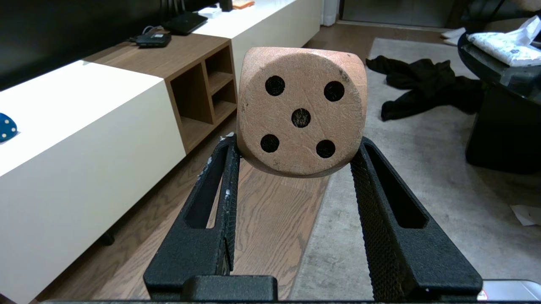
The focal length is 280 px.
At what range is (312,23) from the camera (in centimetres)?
176.4

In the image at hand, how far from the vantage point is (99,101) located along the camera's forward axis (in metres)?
0.69

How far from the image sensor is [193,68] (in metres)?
0.95

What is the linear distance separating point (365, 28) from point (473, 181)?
1.77 m

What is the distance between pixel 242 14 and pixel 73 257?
114.2 cm

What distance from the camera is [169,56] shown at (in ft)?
3.01

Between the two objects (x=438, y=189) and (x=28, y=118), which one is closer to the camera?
(x=28, y=118)

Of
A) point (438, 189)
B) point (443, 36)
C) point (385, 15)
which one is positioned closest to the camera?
point (438, 189)

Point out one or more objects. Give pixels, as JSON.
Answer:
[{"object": "die", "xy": [301, 110]}]

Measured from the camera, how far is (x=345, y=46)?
2039 mm

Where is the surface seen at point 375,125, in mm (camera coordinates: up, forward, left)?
(132, 1268, -486)

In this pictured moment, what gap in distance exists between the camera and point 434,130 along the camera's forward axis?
122.5 cm

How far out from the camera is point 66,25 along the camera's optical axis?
86.9cm

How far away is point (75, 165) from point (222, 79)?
0.64 metres

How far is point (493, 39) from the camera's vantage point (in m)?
0.83

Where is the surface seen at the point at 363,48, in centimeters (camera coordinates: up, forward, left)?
(77.2, 200.1, -68.2)

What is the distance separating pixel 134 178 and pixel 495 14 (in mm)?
2642

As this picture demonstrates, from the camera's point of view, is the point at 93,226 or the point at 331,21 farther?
the point at 331,21
